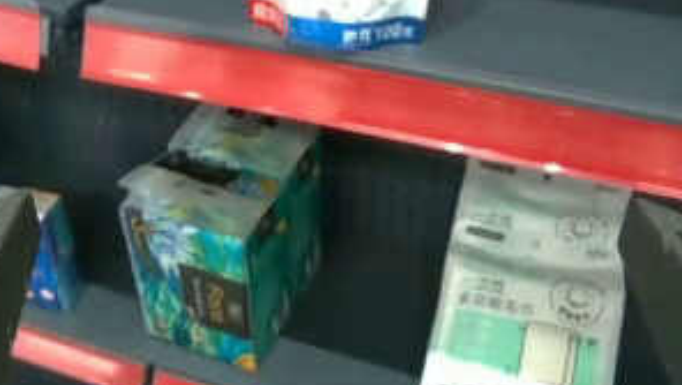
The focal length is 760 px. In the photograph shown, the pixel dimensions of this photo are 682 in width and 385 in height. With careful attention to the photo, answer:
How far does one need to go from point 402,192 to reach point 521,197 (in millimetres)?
133

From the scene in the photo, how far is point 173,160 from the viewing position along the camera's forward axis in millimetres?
699

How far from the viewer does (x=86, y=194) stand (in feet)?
3.01

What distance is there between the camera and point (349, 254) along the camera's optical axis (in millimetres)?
873

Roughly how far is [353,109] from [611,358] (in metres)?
0.39

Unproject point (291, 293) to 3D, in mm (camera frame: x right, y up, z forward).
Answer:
(-54, -107, 785)

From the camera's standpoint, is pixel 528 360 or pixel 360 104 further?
pixel 528 360

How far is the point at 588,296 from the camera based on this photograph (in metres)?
0.73

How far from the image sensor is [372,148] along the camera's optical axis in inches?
32.72

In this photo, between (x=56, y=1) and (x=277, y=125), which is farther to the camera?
(x=277, y=125)

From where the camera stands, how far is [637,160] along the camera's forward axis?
45.3 cm

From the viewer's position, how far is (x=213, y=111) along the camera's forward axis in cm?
76.6

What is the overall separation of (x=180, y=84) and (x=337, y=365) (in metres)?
0.37

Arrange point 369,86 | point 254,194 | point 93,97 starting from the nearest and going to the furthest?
point 369,86, point 254,194, point 93,97

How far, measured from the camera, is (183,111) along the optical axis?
0.84 metres

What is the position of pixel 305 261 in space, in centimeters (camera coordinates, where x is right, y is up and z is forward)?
(-4.1, -7.5, 80.3)

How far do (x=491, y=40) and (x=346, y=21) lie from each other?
10.0 centimetres

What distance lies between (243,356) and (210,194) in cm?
17.3

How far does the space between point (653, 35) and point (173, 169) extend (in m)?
0.40

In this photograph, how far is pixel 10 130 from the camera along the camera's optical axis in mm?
935

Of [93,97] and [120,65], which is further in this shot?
[93,97]

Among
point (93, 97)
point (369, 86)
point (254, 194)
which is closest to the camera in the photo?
point (369, 86)

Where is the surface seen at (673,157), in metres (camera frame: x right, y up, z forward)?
(0.187, 0.018, 0.449)
